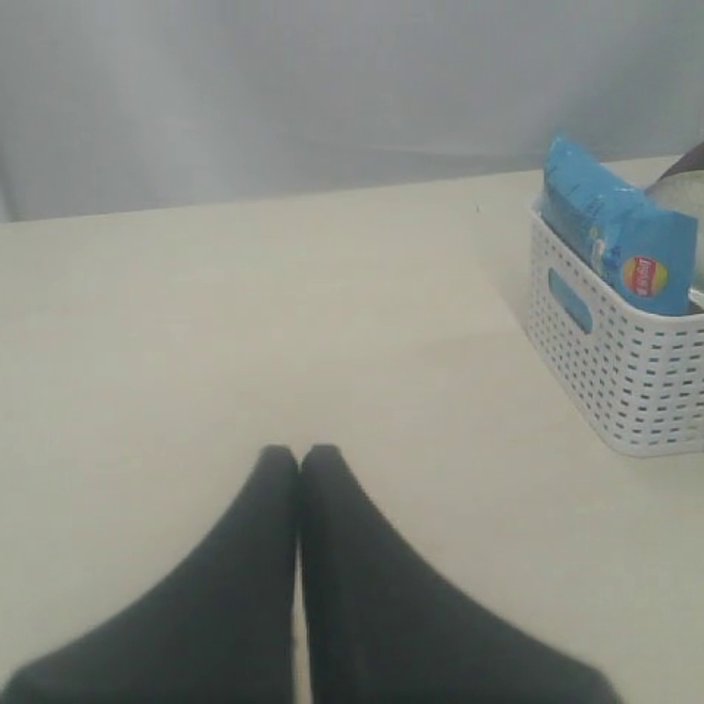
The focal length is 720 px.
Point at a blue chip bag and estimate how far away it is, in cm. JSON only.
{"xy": [640, 245], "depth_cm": 32.1}
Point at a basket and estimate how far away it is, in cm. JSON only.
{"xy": [656, 382], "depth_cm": 33.8}
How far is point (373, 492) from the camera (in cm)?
35.8
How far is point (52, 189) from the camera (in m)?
0.879
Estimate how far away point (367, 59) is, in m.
0.895
